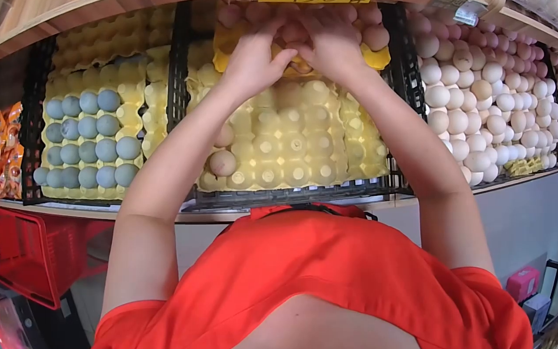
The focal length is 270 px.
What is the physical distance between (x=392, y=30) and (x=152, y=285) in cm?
52.6

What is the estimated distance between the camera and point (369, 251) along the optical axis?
23.4 centimetres

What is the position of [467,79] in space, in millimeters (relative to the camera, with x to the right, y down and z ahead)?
(383, -181, 422)

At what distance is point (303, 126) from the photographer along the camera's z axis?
49.2cm

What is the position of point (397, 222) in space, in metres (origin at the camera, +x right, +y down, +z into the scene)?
(0.235, 0.100, 0.498)

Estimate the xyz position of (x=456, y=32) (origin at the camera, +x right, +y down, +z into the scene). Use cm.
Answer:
(37.8, -28.8, 41.6)

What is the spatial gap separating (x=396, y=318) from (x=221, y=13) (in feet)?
1.52

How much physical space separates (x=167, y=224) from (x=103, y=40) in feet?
1.44

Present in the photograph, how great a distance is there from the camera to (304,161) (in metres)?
0.49

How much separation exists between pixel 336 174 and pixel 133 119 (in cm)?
41.4

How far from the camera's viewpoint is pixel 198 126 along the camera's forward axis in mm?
297

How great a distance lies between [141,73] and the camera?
455 millimetres

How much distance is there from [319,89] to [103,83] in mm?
437

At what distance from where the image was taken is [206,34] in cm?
47.2

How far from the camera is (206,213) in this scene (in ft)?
1.66

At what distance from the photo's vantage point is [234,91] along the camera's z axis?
0.991ft

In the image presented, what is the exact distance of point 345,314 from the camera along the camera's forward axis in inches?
7.43

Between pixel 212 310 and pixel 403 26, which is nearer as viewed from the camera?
pixel 212 310

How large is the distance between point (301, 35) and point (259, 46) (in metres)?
0.09
